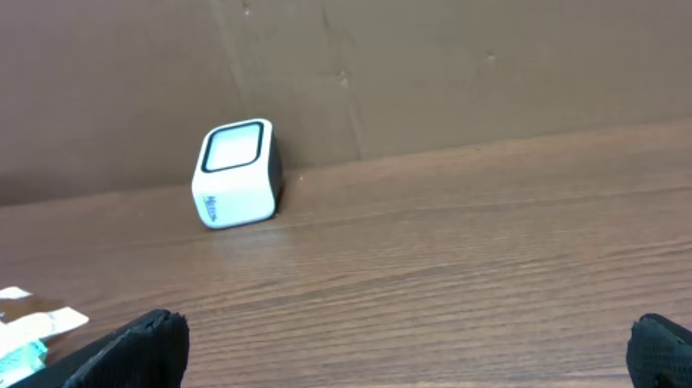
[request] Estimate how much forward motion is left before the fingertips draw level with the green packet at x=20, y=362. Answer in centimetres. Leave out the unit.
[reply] 17.3
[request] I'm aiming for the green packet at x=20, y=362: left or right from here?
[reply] left
